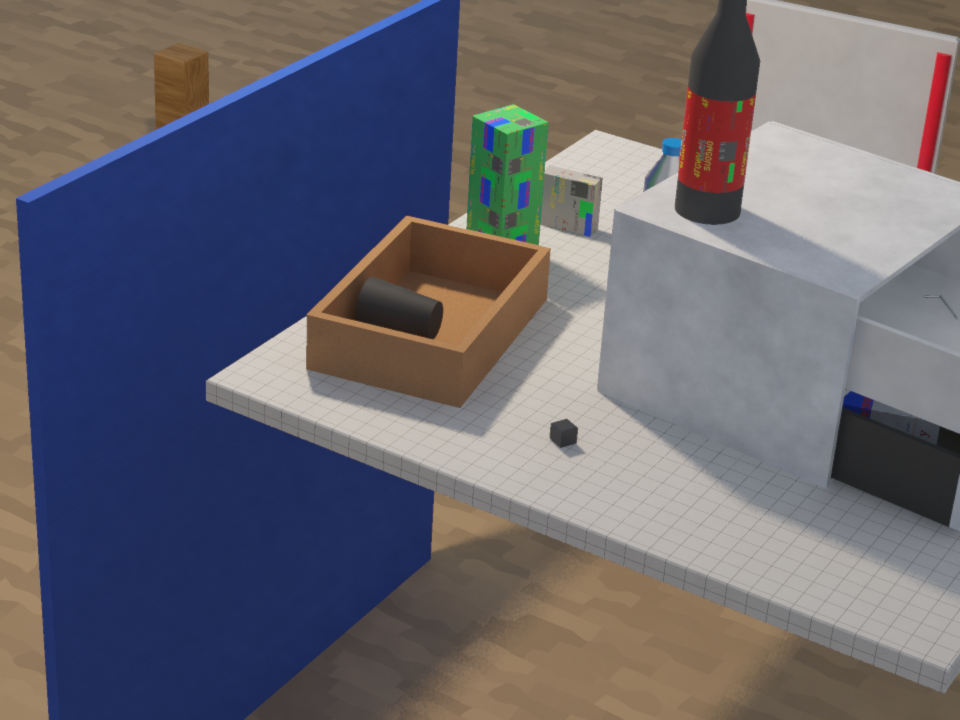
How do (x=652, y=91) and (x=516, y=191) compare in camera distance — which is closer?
(x=516, y=191)

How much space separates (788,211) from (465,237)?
46.7cm

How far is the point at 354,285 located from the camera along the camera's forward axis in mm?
2536

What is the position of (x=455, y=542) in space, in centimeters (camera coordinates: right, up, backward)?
(-4.5, -33.4, -378.4)

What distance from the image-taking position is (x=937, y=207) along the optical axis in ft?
7.905

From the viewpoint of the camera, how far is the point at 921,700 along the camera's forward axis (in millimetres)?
3461

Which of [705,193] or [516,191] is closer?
[705,193]

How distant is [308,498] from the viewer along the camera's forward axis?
10.765 feet

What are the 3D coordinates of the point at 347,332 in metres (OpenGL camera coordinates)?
(-0.156, 0.032, -2.435)

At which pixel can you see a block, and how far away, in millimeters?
[563, 433], 2350 millimeters

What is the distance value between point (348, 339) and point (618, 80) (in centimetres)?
345.7

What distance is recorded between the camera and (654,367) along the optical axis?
2.406 meters

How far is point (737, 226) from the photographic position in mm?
2336

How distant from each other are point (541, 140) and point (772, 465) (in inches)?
22.74

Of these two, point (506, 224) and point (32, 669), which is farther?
point (32, 669)

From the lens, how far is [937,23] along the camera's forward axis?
20.700ft

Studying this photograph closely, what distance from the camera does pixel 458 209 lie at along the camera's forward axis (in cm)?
499.7

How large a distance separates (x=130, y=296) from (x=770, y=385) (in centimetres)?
88.5

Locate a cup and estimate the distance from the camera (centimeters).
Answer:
[398, 309], 251.0 centimeters
